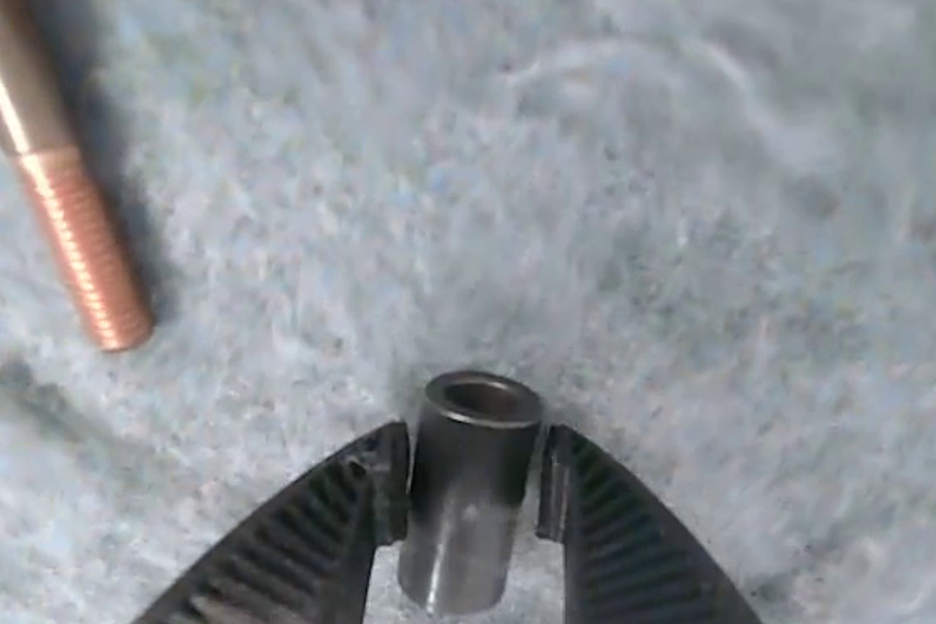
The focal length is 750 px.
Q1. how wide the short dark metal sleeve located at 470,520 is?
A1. 1.7cm

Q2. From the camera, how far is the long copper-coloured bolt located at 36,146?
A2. 10.2cm

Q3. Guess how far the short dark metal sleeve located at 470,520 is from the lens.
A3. 11.4cm

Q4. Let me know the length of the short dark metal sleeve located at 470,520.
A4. 3.9cm

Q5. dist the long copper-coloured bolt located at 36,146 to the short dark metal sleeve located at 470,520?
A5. 8.0cm

